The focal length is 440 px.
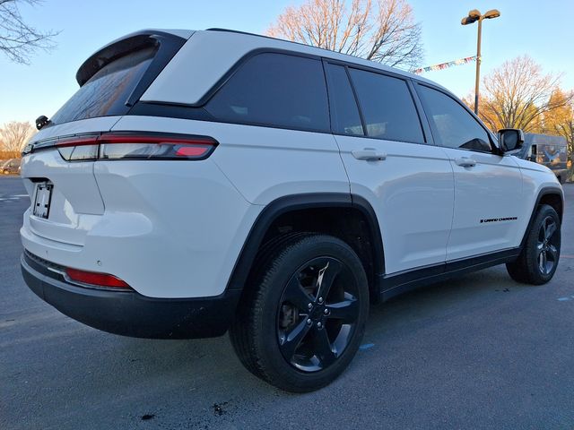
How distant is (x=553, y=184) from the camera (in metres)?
4.59

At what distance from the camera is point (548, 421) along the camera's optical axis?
2.15m

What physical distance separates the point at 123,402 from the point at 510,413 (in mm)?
1997

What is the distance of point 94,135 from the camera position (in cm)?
190

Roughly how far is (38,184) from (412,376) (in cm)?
241

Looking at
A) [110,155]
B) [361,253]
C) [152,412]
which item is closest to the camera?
[110,155]

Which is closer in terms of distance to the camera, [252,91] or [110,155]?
[110,155]

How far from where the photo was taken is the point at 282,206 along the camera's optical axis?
215cm

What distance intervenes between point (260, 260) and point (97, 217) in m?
0.79

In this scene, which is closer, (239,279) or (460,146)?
(239,279)

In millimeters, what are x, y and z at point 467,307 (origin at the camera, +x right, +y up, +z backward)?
(1595, -819, -3861)

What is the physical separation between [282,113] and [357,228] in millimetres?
843

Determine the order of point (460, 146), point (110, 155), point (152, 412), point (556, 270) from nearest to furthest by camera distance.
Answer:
point (110, 155), point (152, 412), point (460, 146), point (556, 270)

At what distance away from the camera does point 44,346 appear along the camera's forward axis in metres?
3.00

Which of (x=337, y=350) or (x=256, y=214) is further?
(x=337, y=350)

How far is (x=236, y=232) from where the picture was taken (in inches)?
78.9

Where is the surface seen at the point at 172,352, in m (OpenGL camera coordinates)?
(-0.76, -0.92, -2.91)

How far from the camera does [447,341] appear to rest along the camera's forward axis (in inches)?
121

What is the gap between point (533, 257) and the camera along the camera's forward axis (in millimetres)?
4375

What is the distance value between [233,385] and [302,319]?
574 mm

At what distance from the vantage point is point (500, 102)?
126 ft

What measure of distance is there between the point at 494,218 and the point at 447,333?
3.85 ft

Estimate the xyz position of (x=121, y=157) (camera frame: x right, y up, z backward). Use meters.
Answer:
(-0.69, 0.24, -1.82)
